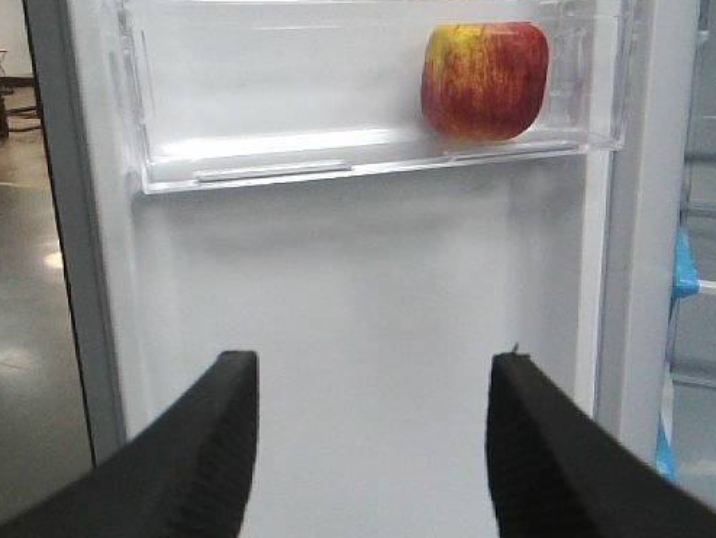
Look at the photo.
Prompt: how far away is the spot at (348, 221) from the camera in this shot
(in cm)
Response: Close to 48.4 cm.

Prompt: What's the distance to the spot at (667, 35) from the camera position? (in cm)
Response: Around 48.9 cm.

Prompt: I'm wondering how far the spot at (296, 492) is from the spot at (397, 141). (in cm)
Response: About 26.9 cm.

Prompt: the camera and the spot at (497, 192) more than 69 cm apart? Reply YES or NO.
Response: NO

